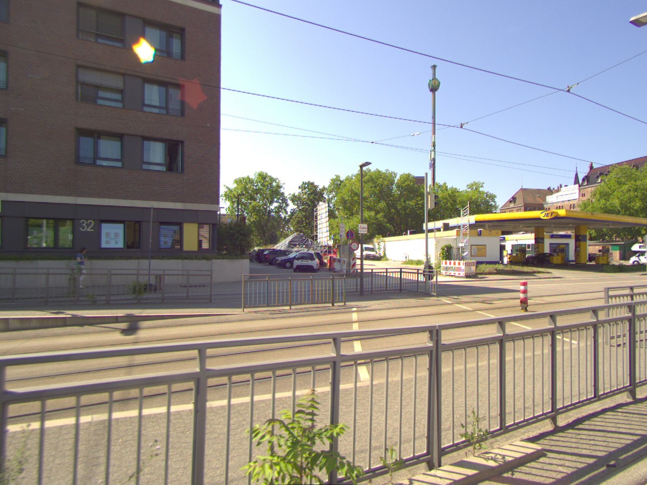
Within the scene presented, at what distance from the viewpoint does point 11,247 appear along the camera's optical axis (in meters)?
17.5

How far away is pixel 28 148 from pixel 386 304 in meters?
17.4

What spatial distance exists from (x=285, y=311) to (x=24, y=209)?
584 inches

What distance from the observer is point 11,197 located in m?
17.5

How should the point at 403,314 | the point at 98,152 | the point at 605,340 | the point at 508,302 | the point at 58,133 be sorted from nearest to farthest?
1. the point at 605,340
2. the point at 403,314
3. the point at 508,302
4. the point at 58,133
5. the point at 98,152

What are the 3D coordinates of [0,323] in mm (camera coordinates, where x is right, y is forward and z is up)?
(-6623, 8028, -1609)

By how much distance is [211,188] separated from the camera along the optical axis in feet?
71.2

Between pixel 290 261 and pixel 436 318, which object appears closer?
pixel 436 318

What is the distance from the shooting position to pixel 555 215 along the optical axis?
39275 millimetres

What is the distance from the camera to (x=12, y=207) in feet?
57.6

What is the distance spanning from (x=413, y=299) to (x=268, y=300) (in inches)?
185

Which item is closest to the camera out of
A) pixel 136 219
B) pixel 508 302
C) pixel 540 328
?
pixel 540 328

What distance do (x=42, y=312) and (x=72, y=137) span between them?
1338 centimetres

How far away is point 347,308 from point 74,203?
15.1 meters

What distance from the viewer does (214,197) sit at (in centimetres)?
2174

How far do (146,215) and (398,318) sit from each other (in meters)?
15.5

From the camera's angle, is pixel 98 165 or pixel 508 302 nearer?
pixel 508 302

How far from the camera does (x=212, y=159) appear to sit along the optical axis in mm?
21782

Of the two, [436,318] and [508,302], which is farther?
[508,302]

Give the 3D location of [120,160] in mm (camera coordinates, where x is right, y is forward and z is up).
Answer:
(-10164, 19783, 3926)

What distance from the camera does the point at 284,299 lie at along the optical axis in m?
12.4

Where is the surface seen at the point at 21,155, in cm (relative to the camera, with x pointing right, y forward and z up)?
(-1357, 1764, 376)

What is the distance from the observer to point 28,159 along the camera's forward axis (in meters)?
17.8
